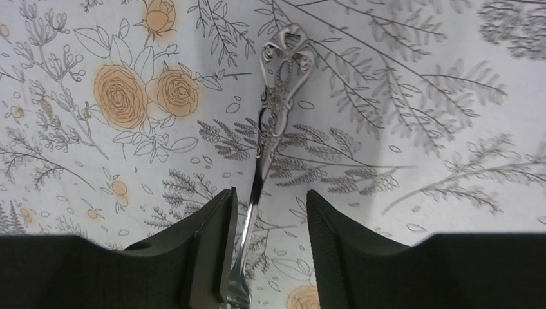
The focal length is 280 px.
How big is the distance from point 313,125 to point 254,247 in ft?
0.291

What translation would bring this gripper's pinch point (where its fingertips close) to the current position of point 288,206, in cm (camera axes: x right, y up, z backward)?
(1.0, -0.9, -0.9)

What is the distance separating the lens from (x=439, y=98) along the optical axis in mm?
118

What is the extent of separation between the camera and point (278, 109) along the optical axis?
0.140 meters

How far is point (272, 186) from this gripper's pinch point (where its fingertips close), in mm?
8

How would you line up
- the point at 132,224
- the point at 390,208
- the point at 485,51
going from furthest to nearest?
the point at 132,224 > the point at 390,208 > the point at 485,51

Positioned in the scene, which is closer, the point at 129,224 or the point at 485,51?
the point at 485,51

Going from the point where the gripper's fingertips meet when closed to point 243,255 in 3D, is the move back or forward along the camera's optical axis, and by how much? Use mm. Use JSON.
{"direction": "forward", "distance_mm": 31}

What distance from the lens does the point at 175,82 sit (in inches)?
5.97

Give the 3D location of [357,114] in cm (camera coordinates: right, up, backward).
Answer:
(3.9, 2.0, -13.0)

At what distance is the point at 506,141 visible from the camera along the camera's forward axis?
0.383 ft

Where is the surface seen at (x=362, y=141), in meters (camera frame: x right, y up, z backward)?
(0.043, 0.008, -0.134)

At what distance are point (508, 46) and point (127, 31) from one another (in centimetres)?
17.8

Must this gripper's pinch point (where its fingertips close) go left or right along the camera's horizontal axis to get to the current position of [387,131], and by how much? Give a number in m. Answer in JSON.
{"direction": "right", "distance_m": 0.055}

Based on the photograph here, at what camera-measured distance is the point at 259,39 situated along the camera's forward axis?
0.131 metres

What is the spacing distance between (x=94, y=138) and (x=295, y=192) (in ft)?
0.455

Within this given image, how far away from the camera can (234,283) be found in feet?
0.612

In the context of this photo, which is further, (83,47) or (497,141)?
(83,47)

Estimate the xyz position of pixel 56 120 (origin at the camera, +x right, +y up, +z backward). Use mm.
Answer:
(-149, 26, -187)

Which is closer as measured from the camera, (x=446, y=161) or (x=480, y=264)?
(x=480, y=264)

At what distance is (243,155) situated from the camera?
0.509 ft

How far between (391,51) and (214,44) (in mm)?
84

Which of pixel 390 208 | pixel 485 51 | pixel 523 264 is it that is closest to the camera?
pixel 523 264

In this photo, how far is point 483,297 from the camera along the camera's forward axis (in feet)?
0.098

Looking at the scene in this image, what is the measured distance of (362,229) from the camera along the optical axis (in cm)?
8.9

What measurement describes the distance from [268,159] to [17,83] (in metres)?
0.182

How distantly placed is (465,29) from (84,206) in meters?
0.260
